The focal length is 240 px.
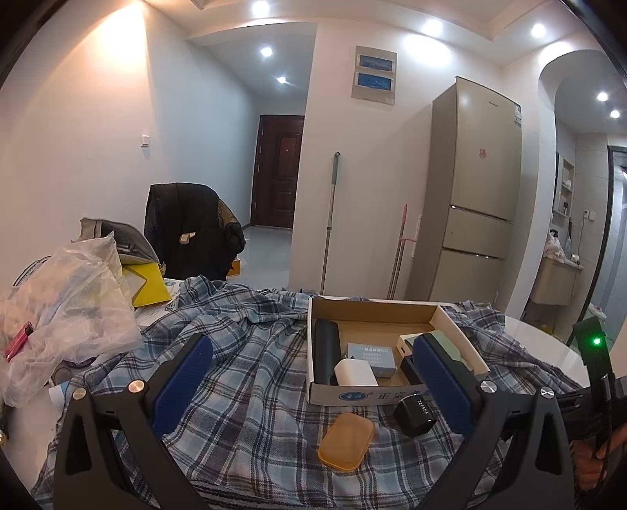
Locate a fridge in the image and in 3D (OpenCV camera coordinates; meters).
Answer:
(474,188), at (0.930, -0.440, 1.111)

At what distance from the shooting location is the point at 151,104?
51.12 inches

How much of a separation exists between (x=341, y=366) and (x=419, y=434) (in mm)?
123

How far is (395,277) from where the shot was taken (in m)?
1.59

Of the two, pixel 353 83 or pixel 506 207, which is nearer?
pixel 506 207

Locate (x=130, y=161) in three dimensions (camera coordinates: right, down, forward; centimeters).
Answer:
(-138.4, -78.7, 130.7)

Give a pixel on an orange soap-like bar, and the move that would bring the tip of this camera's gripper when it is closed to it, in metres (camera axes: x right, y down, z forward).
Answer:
(347,439), offset (0.032, 0.127, 0.048)

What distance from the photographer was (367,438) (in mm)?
181

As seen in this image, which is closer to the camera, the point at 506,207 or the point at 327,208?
the point at 506,207

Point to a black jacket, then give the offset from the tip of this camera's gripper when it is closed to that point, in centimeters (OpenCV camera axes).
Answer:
(192,231), offset (-72.5, -23.5, 118.3)

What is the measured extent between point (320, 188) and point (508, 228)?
4.423 feet

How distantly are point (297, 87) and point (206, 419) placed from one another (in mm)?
4028

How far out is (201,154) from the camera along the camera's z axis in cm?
235.1

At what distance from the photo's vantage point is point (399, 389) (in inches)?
8.88

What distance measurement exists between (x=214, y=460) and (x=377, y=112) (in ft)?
6.31

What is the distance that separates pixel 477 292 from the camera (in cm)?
131.0

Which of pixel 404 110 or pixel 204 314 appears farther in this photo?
pixel 404 110

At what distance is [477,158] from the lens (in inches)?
41.32

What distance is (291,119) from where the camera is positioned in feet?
12.60

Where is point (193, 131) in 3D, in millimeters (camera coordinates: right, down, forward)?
(-1280, -1431, 2062)

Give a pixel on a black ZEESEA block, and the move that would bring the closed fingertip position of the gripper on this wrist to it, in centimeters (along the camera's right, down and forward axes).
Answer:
(414, 412), offset (10.5, 11.8, 7.0)

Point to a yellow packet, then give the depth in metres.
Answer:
(147, 286), 0.358 metres

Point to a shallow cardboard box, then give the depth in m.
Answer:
(455,331), 0.335 m
